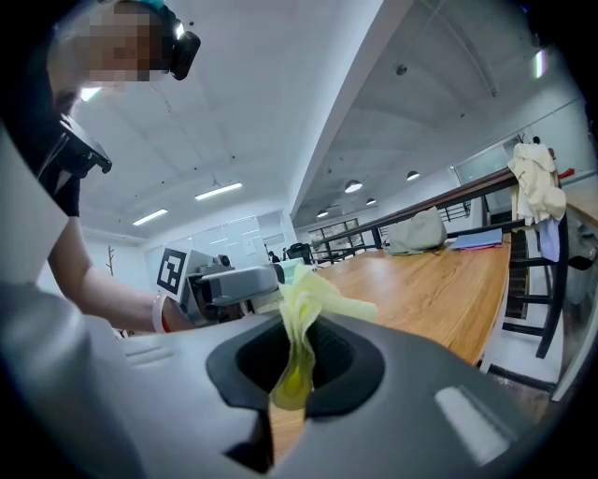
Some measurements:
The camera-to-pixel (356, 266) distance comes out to 80 centimeters.
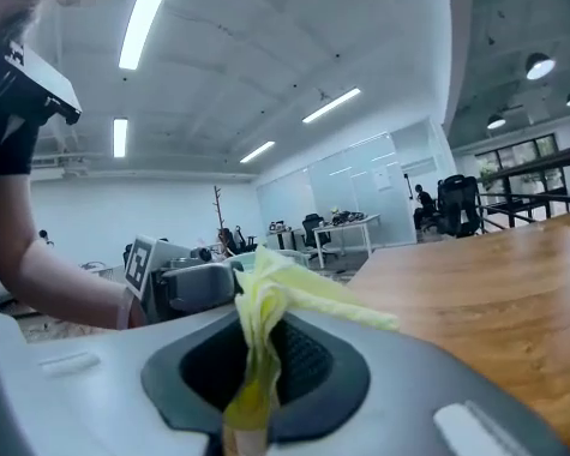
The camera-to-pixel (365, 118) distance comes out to 348 centimeters.
